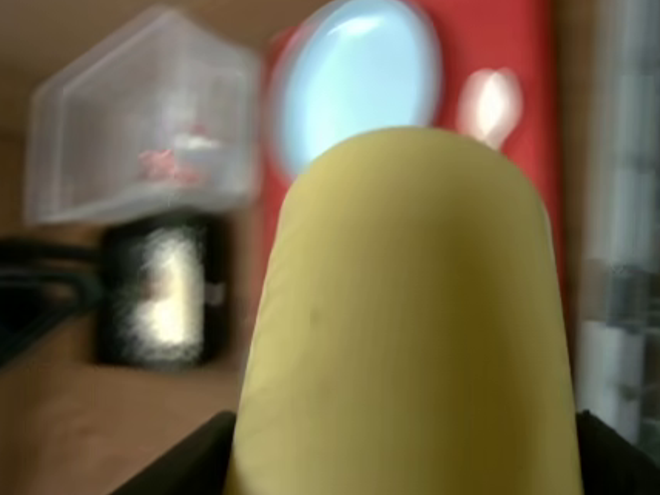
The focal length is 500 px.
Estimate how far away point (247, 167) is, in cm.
54.7
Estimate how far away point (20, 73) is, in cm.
83.2
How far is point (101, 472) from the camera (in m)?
0.684
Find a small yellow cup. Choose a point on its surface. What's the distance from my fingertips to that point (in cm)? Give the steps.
Where the fingertips would meet: at (402, 436), depth ≈ 9.5 cm
Small yellow cup: at (409, 332), depth ≈ 8.2 cm
Ahead = object depth − fingertip depth = 8.2 − 9.5 = -1.3 cm
Right of the fingertips ≈ 0.1 cm
Down from the fingertips ≈ -2.2 cm
Distance = √(ahead² + right² + down²) = √((-1.3)² + 0.1² + (-2.2)²) = 2.6 cm
